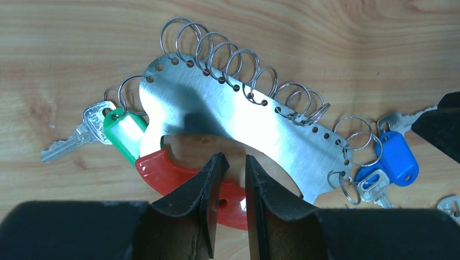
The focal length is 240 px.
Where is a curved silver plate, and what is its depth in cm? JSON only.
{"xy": [192, 105], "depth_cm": 13.9}
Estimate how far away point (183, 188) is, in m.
0.091
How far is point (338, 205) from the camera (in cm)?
17.3
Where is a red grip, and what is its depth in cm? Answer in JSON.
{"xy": [165, 175], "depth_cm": 14.0}
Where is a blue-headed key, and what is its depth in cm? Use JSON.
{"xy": [398, 163], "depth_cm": 16.5}
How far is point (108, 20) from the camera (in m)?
0.129
